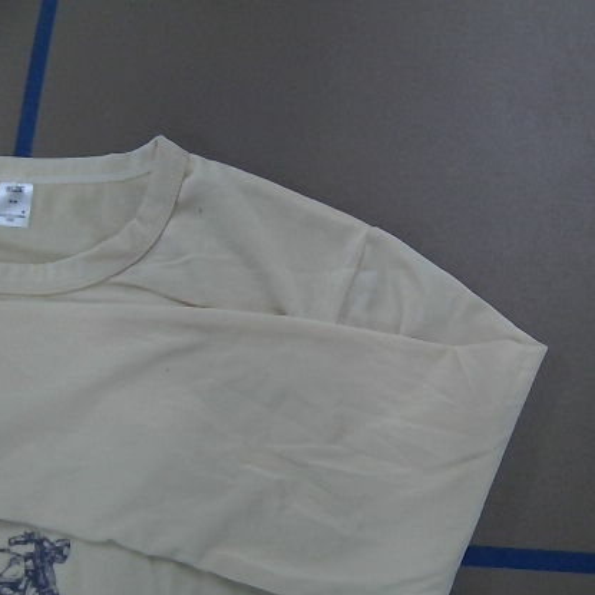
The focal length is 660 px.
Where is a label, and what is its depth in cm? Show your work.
Location: (12, 204)
Edges: (9, 225), (15, 182)
Apparent size = sqrt((15 - 9)^2 + (225 - 182)^2) = 43 px
Real size: about 2.5 cm
Depth = focal length * real size / apparent size = 660 * 2.5 / 43 = 38.4 cm
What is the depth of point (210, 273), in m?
0.360
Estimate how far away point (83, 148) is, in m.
0.379
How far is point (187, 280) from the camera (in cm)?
36.0
